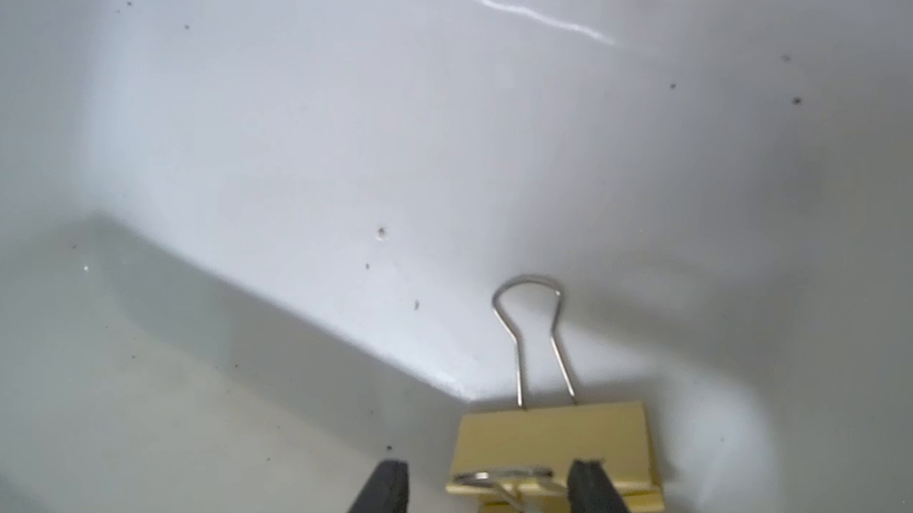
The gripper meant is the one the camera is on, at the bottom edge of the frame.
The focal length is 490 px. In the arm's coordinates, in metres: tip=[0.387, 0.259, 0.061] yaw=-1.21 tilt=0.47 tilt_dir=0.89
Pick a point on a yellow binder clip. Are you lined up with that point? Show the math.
Yellow binder clip: at (518, 451)
Spot straight below the gripper: (526, 410)
Error right in the picture ≈ -0.001 m
Error up in the picture ≈ -0.008 m
Picture right, in the arm's axes = (cos(yaw), sin(yaw)) = (cos(-1.21), sin(-1.21)) = (0.353, -0.936)
Picture up, in the arm's axes = (-sin(yaw), cos(yaw)) = (0.936, 0.353)
Move = error right × picture right + error up × picture up = -0.001 × (0.353, -0.936) + (-0.008) × (0.936, 0.353) = (-0.008, -0.002) m
Target = tip + move = (0.387, 0.259) + (-0.008, -0.002) = (0.379, 0.257) m
Distance to move = √((-0.008)² + (-0.002)²) = 0.008 m
Lined up (within 0.02 m)? 0.008 < 0.02, so yes
